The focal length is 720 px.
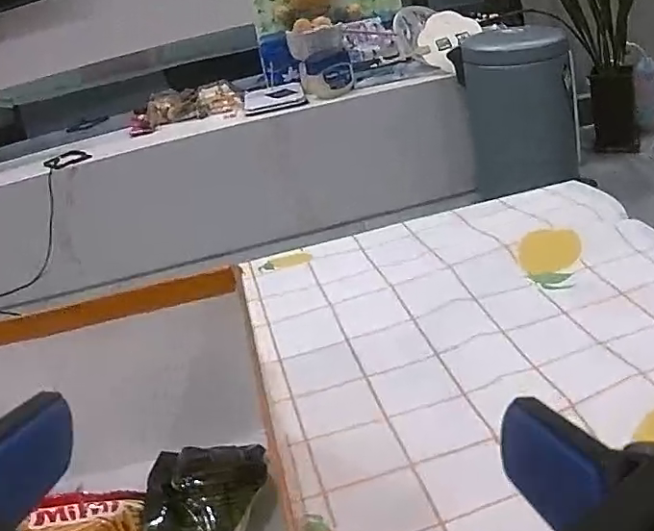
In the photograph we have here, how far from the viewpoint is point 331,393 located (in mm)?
451

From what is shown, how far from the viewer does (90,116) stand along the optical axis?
1.773 m

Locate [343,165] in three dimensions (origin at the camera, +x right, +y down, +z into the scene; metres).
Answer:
(0.039, -0.228, 1.656)

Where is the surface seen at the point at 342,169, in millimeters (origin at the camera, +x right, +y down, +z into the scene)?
(37, -220, 1659)

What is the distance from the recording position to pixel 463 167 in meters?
1.712

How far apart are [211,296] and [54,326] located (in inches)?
3.39

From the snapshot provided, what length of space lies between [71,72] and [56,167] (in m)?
0.308

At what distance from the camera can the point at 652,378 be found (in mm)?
389

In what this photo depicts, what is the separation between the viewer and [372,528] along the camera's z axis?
0.342m

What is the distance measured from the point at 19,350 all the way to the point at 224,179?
127.3cm

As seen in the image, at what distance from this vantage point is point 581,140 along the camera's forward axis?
6.081ft

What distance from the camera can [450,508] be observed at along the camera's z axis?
0.342 meters

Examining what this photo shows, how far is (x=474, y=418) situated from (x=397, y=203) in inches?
52.98

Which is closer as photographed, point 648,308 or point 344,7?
point 648,308

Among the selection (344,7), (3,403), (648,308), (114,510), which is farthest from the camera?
(344,7)

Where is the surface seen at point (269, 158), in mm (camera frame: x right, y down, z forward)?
(-128, -241, 1614)

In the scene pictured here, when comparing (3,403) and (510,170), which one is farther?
(510,170)

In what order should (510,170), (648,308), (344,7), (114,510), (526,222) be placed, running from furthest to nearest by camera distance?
(344,7)
(510,170)
(526,222)
(648,308)
(114,510)

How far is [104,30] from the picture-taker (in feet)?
5.474

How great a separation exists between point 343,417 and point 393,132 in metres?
1.289

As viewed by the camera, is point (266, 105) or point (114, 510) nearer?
point (114, 510)

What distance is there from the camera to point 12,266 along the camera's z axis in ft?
5.196

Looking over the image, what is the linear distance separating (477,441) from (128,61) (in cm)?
159.0
